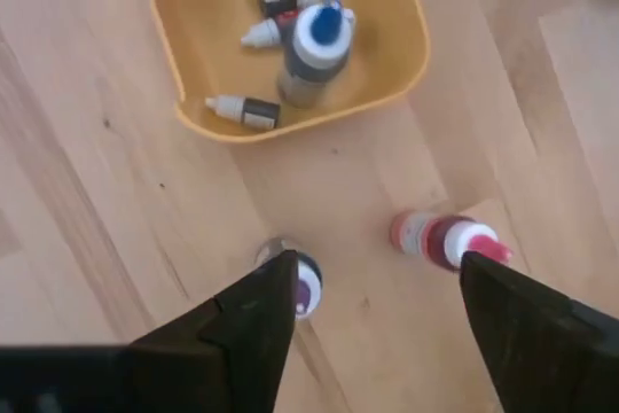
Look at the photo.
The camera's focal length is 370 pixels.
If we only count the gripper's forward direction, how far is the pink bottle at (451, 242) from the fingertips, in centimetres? 8.9 centimetres
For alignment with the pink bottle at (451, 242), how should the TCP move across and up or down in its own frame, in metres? 0.044 metres to the right, 0.035 metres down
